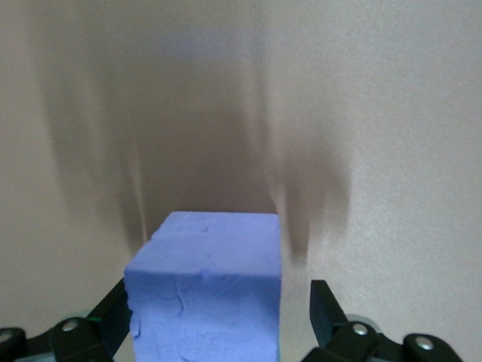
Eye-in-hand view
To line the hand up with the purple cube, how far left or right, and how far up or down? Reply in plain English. The lateral and vertical move bringing the gripper in line with the purple cube is 0.4 cm left and 2.8 cm up.
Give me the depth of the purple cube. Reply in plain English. The purple cube appears at a camera distance of 10.8 cm.
